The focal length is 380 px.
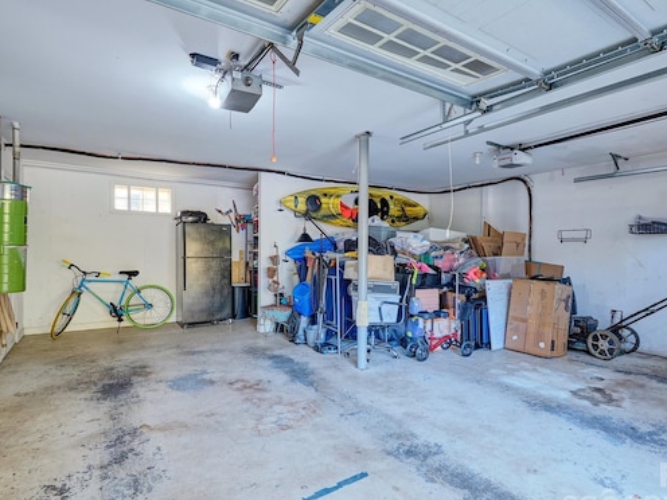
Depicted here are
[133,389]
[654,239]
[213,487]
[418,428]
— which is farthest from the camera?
[654,239]

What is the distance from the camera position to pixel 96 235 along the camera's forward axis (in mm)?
6553

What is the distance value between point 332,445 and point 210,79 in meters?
2.83

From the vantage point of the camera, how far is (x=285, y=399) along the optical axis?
11.0 ft

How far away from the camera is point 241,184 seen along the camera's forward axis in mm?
7522

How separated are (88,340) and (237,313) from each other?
2.26m

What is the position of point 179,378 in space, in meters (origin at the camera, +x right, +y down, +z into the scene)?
(-1.54, 1.31, 4.02)

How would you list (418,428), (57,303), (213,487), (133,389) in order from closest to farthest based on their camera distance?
(213,487)
(418,428)
(133,389)
(57,303)

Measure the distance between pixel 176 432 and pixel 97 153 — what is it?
13.9ft

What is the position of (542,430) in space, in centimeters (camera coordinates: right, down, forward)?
(153, 132, 262)

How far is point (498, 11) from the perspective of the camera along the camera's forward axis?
6.50ft

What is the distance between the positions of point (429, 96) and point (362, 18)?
3.61 ft

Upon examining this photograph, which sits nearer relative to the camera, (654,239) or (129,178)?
(654,239)

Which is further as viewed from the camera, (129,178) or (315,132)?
(129,178)

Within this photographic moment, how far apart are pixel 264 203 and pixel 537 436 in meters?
4.97

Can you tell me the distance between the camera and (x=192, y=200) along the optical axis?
23.9 feet

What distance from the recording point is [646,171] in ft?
14.6

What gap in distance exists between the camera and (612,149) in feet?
14.6

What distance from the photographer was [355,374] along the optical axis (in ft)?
13.0

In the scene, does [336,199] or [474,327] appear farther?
[336,199]

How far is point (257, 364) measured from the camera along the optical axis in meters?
4.40

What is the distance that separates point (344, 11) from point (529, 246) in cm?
516

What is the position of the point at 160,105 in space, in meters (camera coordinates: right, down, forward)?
(-1.54, -1.31, 3.64)
